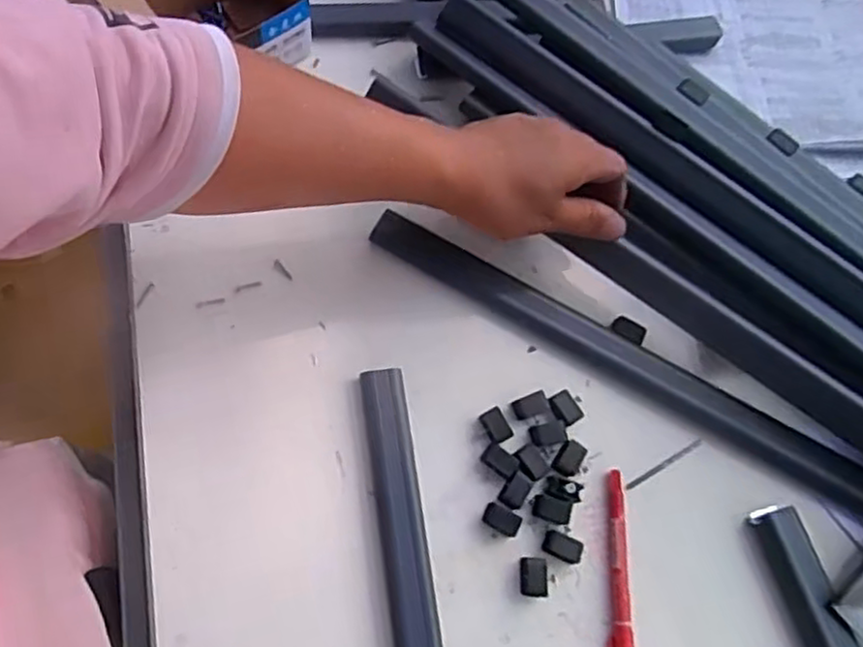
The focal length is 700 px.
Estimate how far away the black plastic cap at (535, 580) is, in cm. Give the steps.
Edge pixels: (533, 557), (533, 597)
True span ≈ 2.5 cm
Span in pixels = 597 - 557 = 40 px
Distance from the camera = focal length × true span / span in pixels = 700 × 2.5 / 40 = 43.8 cm
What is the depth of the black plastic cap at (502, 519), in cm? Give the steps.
Edge pixels: (485, 509), (519, 529)
True span ≈ 2.6 cm
Span in pixels = √((519 - 485)² + (529 - 509)²) = 39 px
Distance from the camera = focal length × true span / span in pixels = 700 × 2.6 / 39 = 46.7 cm
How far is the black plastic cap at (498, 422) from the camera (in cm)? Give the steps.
Edge pixels: (486, 410), (505, 441)
True span ≈ 2.4 cm
Span in pixels = √((505 - 486)² + (441 - 410)²) = 36 px
Distance from the camera = focal length × true span / span in pixels = 700 × 2.4 / 36 = 46.7 cm
